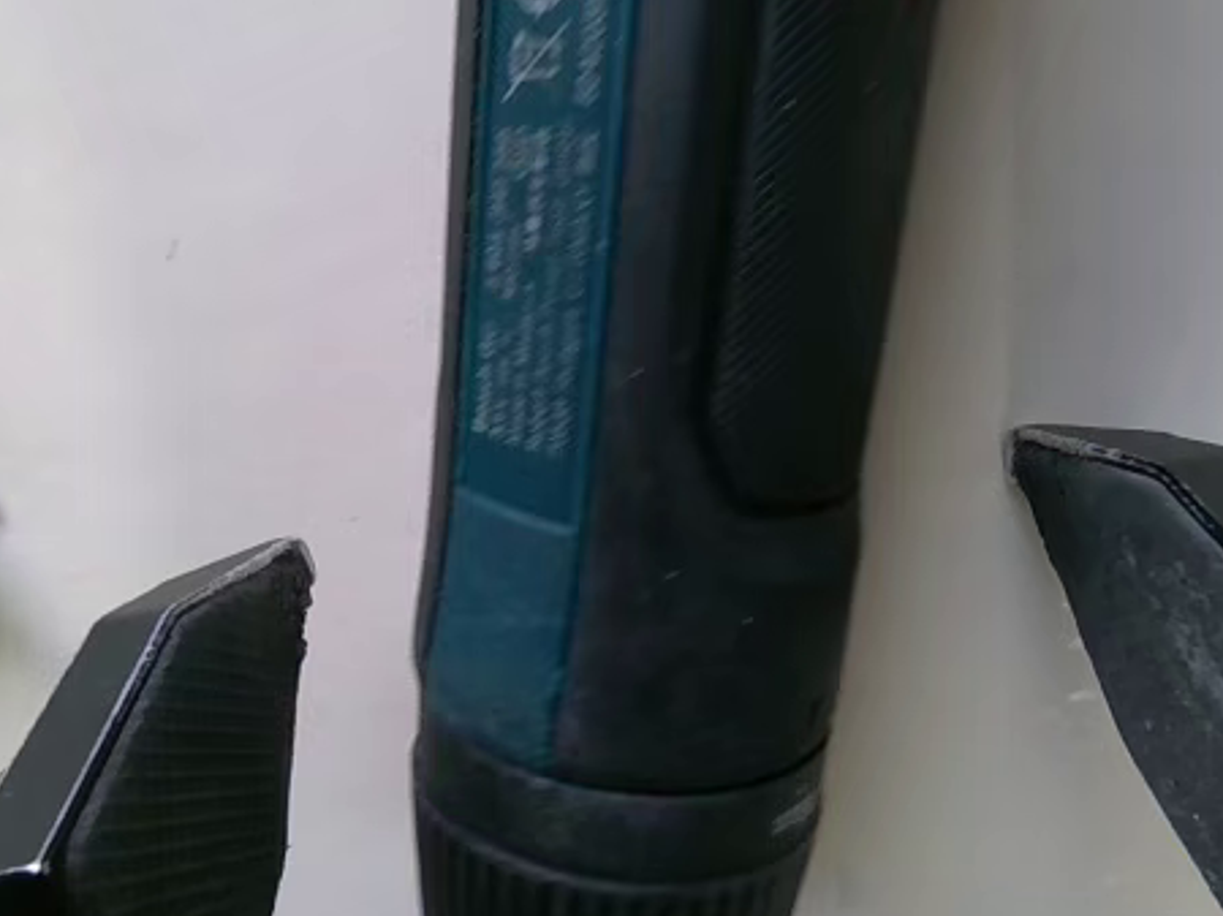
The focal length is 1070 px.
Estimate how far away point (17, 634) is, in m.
0.165
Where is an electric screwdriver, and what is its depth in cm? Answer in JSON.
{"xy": [697, 4], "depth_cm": 7.3}
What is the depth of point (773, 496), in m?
0.087
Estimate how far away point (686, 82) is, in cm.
7.4
